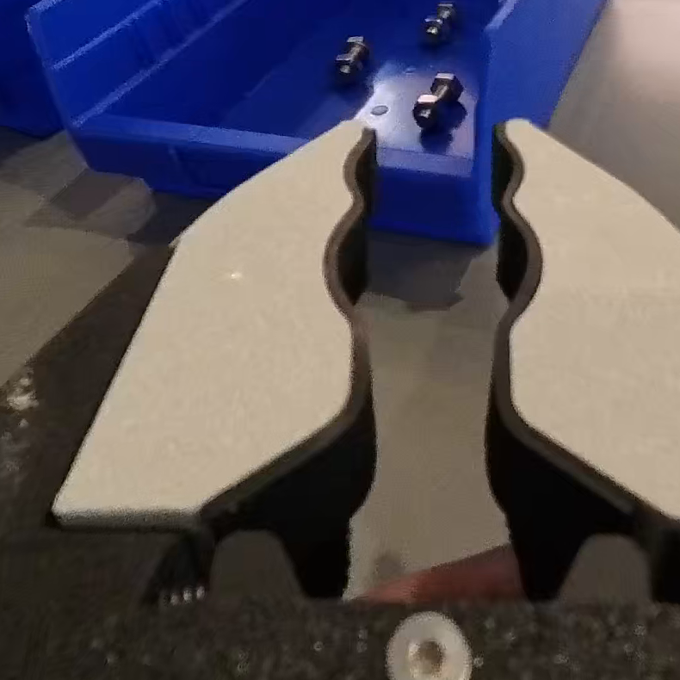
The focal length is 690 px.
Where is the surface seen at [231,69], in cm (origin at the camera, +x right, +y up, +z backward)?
(-6.2, 16.1, -39.3)

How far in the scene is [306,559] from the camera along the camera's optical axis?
0.720ft

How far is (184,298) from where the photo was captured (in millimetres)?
90

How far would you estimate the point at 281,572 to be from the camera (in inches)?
2.55

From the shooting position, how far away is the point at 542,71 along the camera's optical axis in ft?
0.916

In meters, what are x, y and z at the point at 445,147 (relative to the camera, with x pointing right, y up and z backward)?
(0.054, 0.099, -0.333)

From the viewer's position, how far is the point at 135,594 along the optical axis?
6.6cm

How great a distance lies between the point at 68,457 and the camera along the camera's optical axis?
0.076 meters

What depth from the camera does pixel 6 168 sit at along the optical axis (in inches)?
16.48

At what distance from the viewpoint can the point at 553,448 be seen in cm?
7.0

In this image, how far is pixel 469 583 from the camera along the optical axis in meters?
0.205
